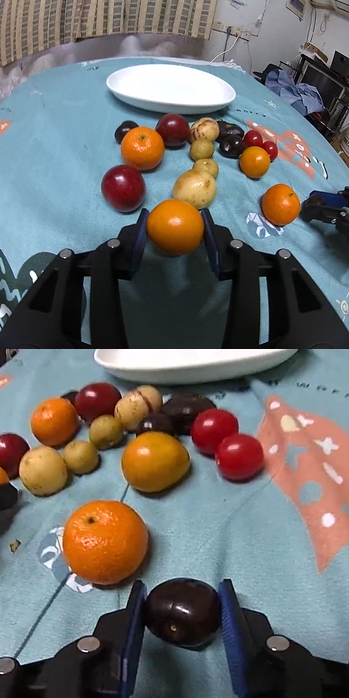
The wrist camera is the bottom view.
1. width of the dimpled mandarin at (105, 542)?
approximately 4.4 cm
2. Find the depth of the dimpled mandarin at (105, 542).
approximately 13.1 cm
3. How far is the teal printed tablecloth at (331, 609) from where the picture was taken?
approximately 11.3 cm
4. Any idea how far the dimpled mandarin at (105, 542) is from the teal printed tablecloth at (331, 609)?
approximately 10.6 cm
